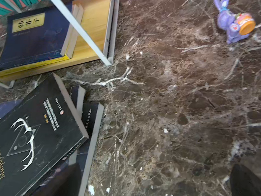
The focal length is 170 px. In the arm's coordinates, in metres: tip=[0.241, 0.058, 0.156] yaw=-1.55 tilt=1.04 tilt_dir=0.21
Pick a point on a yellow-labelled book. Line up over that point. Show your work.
Yellow-labelled book: pixel (32, 38)
Going straight down, the gripper lands at: (189, 182)
Offset right in the picture ≈ -0.307 m
Offset up in the picture ≈ 0.253 m
Picture right, in the arm's axes = (cos(yaw), sin(yaw)) = (cos(-1.55), sin(-1.55)) = (0.021, -1.000)
Picture up, in the arm's axes = (-sin(yaw), cos(yaw)) = (1.000, 0.021)
Move = offset right × picture right + offset up × picture up = -0.307 × (0.021, -1.000) + 0.253 × (1.000, 0.021) = (0.247, 0.312) m
Goal = tip + move = (0.241, 0.058) + (0.247, 0.312) = (0.488, 0.370) m
Length of the move = √(0.247² + 0.312²) = 0.398 m
Lined up before the move (within 0.02 m)? 0.398 ≥ 0.02, so no
